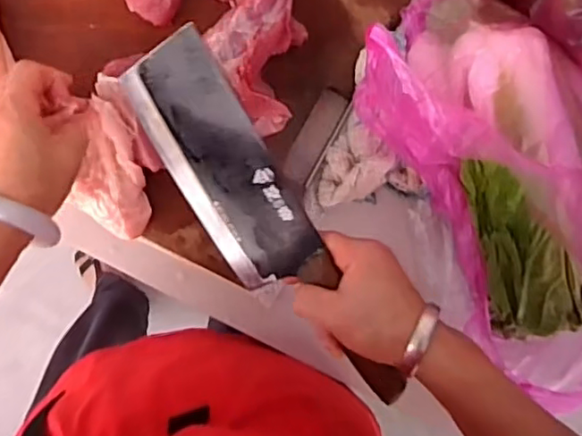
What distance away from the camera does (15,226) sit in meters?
0.400

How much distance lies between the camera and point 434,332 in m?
0.399

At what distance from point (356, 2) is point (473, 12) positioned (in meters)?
0.101

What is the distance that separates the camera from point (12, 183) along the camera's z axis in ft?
1.302

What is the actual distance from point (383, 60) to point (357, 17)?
0.136m

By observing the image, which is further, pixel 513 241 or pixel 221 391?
pixel 513 241

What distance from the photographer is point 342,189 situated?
1.813 feet

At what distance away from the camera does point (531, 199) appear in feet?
1.350

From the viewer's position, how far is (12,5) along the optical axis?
50.0 centimetres

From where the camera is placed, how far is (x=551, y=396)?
46.5 cm

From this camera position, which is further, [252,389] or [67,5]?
[67,5]

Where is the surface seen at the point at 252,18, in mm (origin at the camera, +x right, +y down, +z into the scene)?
(-31, -159, 493)

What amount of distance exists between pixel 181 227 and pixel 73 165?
13.6cm

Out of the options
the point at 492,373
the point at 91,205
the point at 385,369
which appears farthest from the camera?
the point at 91,205

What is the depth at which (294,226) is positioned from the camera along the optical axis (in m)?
0.432

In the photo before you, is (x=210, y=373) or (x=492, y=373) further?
(x=210, y=373)

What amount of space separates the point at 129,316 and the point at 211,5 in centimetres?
58.6

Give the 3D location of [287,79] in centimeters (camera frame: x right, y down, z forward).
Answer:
(-0.3, -12.2, 54.3)

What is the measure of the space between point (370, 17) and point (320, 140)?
11.5cm

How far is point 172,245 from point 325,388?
0.590ft

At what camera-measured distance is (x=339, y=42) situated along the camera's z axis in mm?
540

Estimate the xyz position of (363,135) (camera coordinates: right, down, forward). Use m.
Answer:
(0.063, -0.072, 0.540)

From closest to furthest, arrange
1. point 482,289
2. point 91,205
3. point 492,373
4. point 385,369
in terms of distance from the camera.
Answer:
point 492,373 → point 385,369 → point 91,205 → point 482,289
